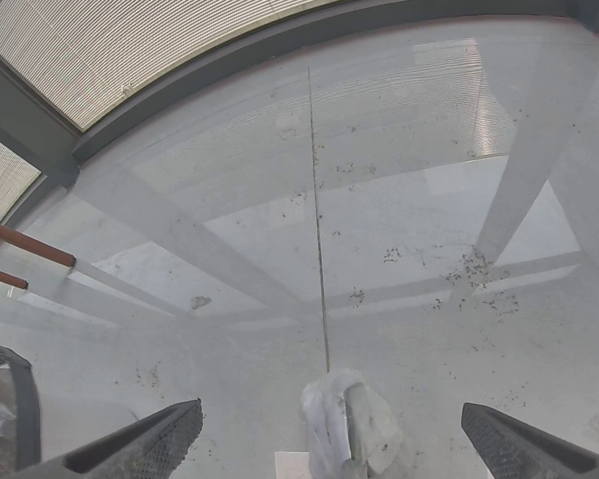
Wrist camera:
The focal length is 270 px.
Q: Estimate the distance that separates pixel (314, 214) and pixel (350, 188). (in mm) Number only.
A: 53
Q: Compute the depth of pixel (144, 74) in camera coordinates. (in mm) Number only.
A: 659
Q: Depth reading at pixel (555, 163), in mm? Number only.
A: 234
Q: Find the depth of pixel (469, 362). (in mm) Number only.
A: 190
